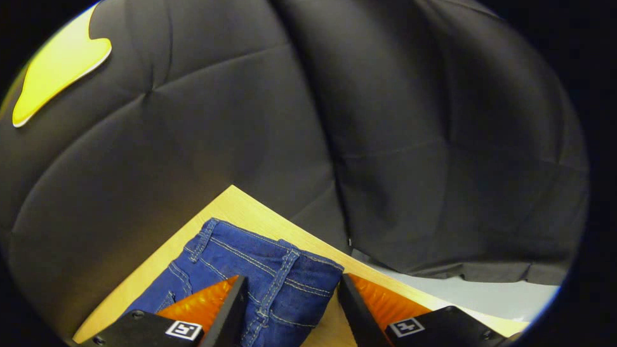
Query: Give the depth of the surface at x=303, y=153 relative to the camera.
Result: roughly 0.453 metres
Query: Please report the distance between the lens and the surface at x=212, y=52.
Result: roughly 0.239 metres
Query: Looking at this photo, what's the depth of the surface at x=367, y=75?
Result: roughly 0.356 metres
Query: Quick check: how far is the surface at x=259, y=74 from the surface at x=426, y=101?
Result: roughly 0.322 metres
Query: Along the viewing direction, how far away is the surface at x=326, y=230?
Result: roughly 0.587 metres
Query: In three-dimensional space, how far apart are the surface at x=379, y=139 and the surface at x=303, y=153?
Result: roughly 0.178 metres
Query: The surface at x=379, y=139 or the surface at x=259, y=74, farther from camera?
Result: the surface at x=379, y=139
